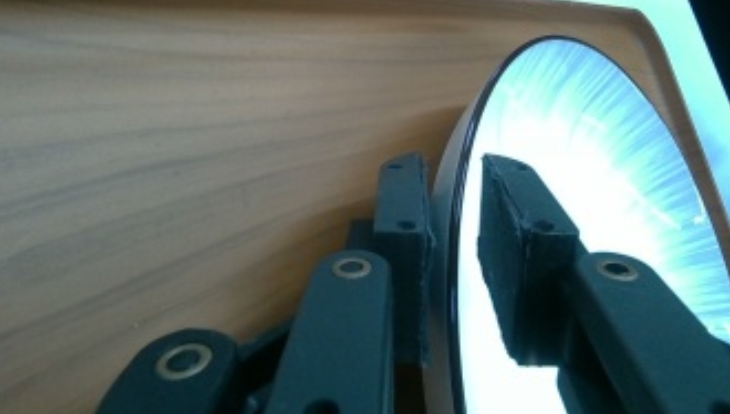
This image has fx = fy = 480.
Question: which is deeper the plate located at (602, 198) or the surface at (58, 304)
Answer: My answer is the plate located at (602, 198).

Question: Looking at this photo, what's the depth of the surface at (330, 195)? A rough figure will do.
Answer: Estimated at 112 mm.

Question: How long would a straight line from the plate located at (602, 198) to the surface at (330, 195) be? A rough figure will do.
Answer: Roughly 126 mm.

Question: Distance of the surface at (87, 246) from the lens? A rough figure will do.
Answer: Approximately 80 mm.

